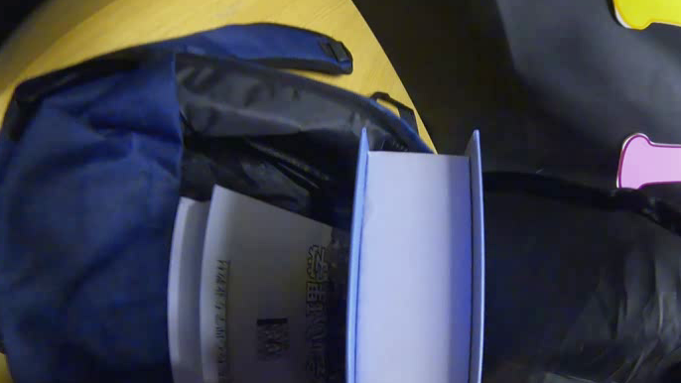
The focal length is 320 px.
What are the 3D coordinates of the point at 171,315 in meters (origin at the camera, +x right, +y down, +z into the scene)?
(-0.093, 0.065, 0.137)

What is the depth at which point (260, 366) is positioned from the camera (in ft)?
0.46

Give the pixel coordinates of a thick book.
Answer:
(412, 312)

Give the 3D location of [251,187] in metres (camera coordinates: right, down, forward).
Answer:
(-0.055, -0.005, 0.190)

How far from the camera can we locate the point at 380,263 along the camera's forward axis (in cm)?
9.1

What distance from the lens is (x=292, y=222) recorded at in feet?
0.59

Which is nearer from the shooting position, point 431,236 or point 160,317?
point 431,236

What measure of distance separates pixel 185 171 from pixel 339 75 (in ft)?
0.78

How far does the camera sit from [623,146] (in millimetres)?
355

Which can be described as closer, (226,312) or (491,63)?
(226,312)

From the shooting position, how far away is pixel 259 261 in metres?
0.16

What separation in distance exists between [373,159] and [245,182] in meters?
0.11

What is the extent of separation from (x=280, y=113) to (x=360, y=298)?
0.12 metres

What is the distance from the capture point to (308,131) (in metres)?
0.17

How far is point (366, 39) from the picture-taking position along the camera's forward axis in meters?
0.38

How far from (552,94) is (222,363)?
501mm

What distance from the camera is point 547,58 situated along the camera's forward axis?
1.058ft

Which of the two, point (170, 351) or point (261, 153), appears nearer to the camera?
point (170, 351)
